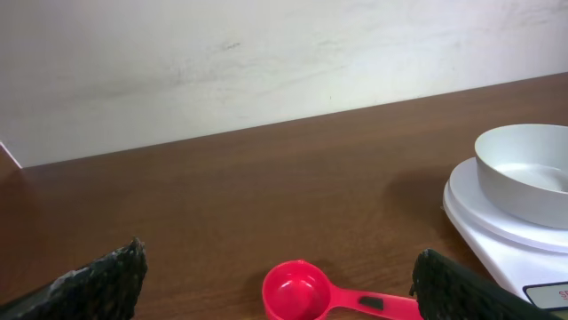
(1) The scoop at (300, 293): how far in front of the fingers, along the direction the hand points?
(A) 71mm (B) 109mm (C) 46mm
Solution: B
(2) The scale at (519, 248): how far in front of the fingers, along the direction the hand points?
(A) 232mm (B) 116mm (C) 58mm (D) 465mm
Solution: B
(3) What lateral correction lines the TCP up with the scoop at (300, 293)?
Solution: 15mm to the right
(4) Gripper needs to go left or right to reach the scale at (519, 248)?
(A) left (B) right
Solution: B
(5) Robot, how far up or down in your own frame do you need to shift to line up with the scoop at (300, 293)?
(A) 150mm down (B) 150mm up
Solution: A
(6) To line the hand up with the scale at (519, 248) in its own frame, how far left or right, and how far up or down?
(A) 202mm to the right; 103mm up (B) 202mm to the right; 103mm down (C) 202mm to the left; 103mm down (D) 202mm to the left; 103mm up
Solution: B
